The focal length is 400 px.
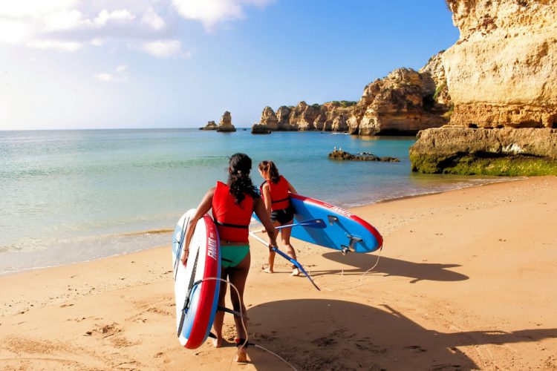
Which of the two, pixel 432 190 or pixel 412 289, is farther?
pixel 432 190

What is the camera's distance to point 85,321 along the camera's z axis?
13.2 ft

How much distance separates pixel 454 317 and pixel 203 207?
257 centimetres

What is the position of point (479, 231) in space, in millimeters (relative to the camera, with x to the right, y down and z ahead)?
(3446, 796, 6941)

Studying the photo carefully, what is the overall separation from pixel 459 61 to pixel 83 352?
16.8 m

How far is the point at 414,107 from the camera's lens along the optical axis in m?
57.9

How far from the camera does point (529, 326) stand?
3568 millimetres

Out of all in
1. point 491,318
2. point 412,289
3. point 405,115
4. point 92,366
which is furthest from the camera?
point 405,115

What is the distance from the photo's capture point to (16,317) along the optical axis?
427cm

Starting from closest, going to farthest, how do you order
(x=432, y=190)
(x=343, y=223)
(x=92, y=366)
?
(x=92, y=366)
(x=343, y=223)
(x=432, y=190)

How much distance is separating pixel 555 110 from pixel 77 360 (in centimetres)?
1603

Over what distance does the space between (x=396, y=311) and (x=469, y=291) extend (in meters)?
1.01

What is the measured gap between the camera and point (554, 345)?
127 inches

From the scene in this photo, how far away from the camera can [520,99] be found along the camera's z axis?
14445 mm

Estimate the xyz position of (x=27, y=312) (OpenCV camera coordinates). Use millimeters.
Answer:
(-2737, 1383, 4418)

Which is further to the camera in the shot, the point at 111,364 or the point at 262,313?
the point at 262,313

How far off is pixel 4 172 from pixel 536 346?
89.1 ft

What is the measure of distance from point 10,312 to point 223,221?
118 inches

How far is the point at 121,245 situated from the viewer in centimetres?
773

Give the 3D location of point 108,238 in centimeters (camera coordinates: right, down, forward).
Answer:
(-348, 109, 830)

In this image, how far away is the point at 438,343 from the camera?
132 inches

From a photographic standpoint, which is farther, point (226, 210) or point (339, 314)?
point (339, 314)

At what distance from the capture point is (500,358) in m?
3.09
